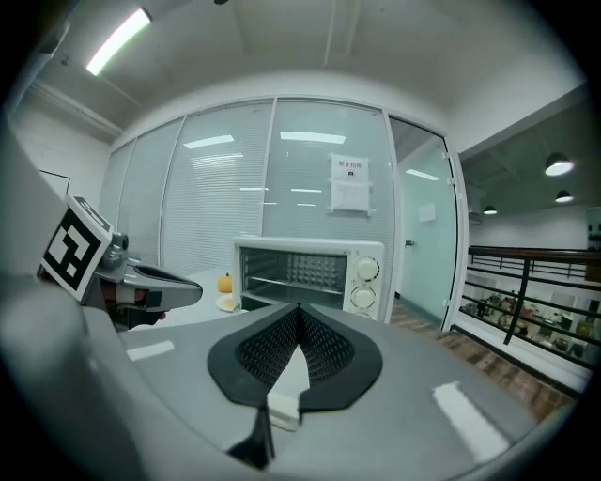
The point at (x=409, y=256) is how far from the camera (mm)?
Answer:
Roughly 1775 millimeters.
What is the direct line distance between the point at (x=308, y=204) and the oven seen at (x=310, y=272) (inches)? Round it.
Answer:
Roughly 24 inches.
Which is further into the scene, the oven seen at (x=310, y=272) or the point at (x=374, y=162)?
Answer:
The point at (x=374, y=162).
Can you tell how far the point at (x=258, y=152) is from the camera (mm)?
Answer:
Roughly 1043 millimeters.
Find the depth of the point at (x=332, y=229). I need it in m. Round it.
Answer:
Roughly 1.04 meters.
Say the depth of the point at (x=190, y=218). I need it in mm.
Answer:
Roughly 1043 millimeters.
